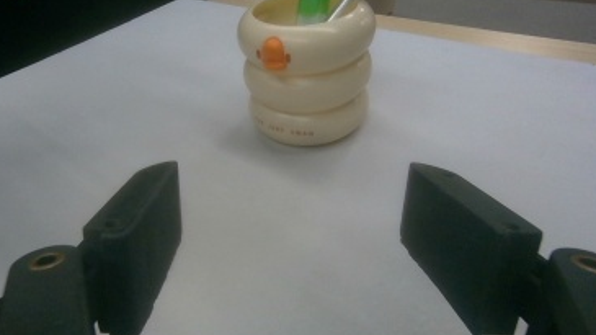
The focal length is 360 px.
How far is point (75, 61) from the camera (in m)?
0.480
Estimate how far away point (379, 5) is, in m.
2.034
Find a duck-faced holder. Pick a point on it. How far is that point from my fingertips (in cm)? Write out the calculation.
Where the fingertips would meet: at (286, 187), depth ≈ 11.2 cm
Duck-faced holder: at (309, 66), depth ≈ 23.9 cm
Forward = object depth - fingertip depth = 23.9 - 11.2 = 12.7 cm
Right of the fingertips ≈ 2.5 cm
Down from the fingertips ≈ -7.3 cm
Straight-line distance = sqrt(forward^2 + right^2 + down^2) = sqrt(12.7^2 + 2.5^2 + (-7.3)^2) = 14.9 cm
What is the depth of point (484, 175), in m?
0.250
